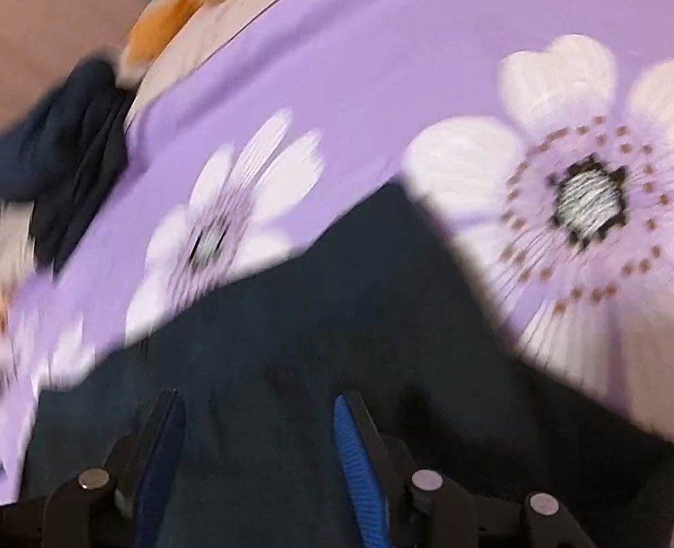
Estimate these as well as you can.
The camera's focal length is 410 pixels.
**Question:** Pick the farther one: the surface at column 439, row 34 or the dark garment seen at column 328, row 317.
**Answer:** the surface at column 439, row 34

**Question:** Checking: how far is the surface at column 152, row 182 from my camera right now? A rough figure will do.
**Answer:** around 492 mm

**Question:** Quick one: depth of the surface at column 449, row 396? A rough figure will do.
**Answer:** around 164 mm

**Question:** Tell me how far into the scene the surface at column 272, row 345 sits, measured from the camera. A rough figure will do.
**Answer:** around 220 mm

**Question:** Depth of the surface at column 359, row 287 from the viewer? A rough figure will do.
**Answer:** around 215 mm

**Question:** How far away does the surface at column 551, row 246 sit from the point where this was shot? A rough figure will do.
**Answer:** around 179 mm

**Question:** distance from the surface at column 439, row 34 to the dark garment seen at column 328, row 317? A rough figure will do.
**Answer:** around 253 mm

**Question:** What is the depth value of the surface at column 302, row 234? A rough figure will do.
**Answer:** around 285 mm

